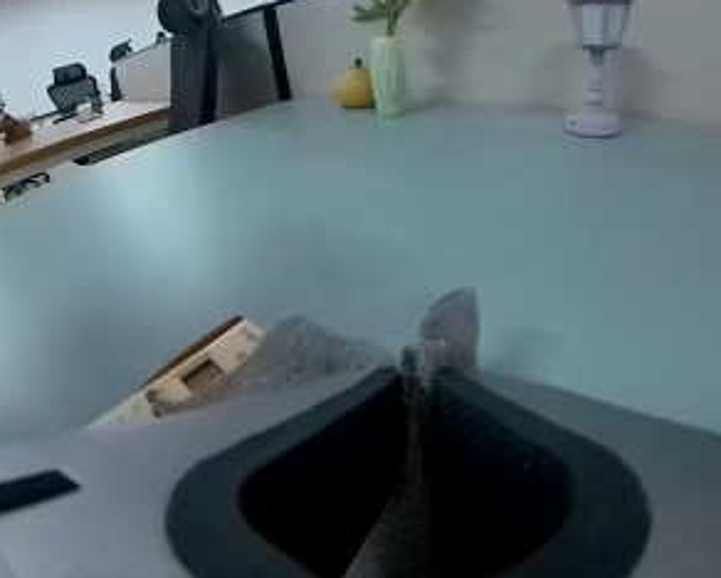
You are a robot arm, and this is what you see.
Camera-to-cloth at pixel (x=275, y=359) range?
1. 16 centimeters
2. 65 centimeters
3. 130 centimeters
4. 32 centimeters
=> 1.
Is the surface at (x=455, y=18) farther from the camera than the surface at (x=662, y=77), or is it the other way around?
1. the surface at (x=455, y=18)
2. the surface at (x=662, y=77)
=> 1.
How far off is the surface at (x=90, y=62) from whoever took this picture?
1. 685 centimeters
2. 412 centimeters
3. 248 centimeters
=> 2.
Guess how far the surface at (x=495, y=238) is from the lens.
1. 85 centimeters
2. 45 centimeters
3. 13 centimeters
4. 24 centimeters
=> 4.
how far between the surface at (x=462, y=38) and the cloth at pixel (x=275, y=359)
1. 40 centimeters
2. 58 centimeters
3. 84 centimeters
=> 2.
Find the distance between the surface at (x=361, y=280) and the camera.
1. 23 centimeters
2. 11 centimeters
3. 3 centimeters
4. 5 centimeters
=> 1.
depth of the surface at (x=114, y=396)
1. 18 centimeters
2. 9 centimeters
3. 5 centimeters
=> 1.
